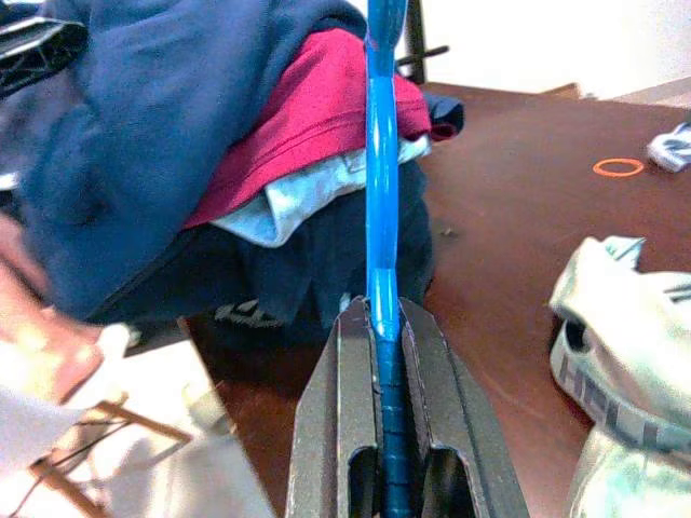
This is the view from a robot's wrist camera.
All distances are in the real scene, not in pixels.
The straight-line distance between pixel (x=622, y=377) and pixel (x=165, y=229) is 244 millimeters.
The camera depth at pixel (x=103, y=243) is 248 millimeters.
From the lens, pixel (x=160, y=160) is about 232 millimeters away.
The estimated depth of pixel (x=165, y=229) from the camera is 242 millimeters.
